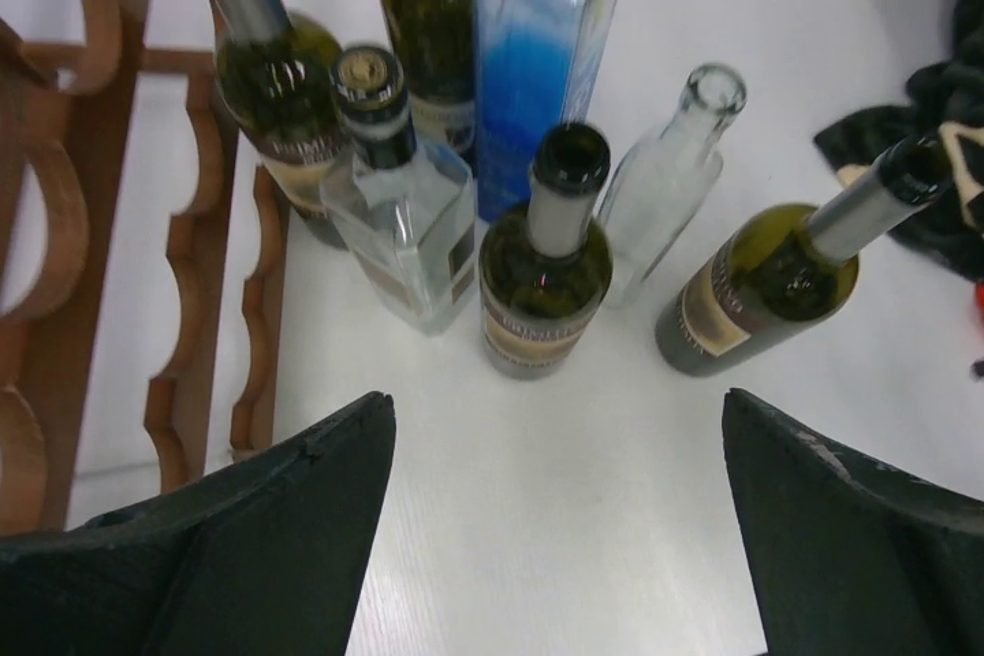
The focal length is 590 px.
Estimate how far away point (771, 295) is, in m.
0.331
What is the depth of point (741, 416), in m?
0.131
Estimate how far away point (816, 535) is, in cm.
9.3
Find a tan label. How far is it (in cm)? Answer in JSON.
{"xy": [532, 342], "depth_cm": 35.1}
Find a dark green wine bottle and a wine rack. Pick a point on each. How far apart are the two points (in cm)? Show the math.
Dark green wine bottle: pixel (544, 256), depth ~ 28.6 cm
Wine rack: pixel (62, 135), depth ~ 22.8 cm
Gap across the image ~ 19.0 cm
Depth gap = 28.6 - 22.8 = 5.8 cm
Straight-line distance = sqrt(gap across the image**2 + depth gap**2) = sqrt(19.0**2 + 5.8**2) = 19.9 cm
